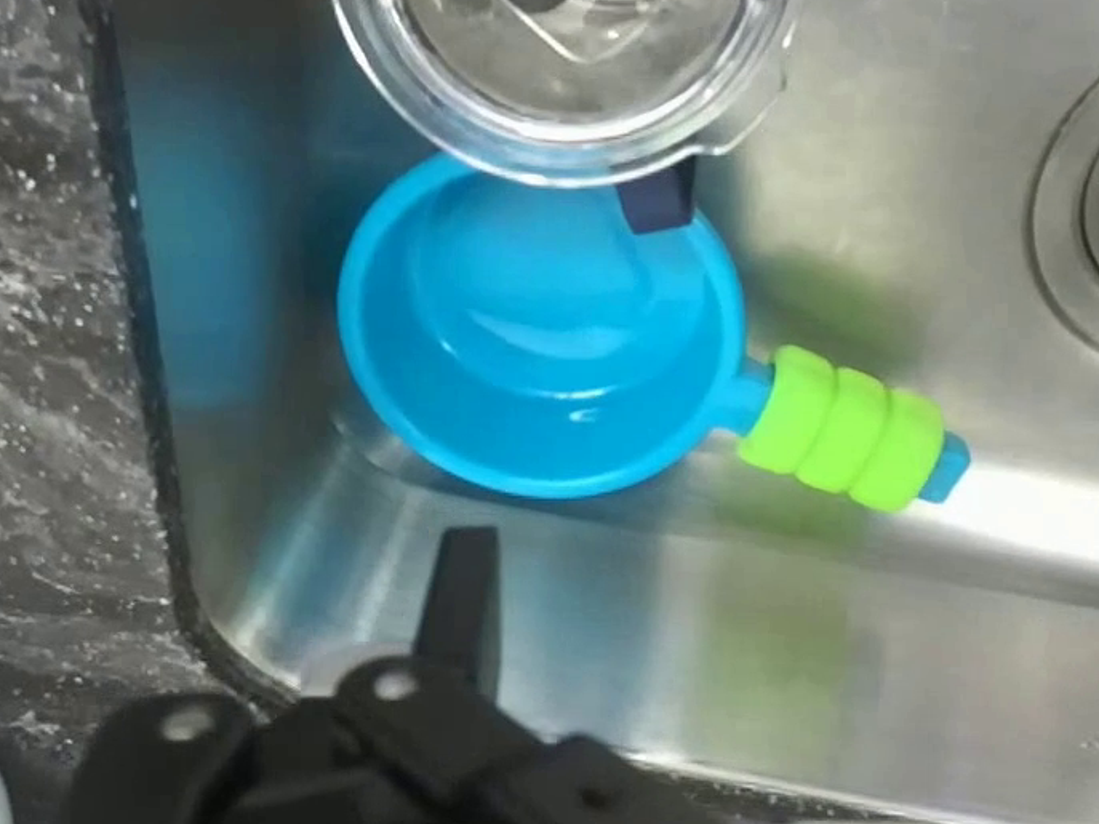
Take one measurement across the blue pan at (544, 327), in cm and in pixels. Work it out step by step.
True span ≈ 17.8 cm
Opposite edges: (341, 299), (940, 414)
Span in pixels = sqrt((940 - 341)^2 + (414 - 299)^2) = 610 px
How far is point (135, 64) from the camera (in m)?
0.223
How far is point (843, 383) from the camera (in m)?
0.341
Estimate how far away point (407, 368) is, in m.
0.371
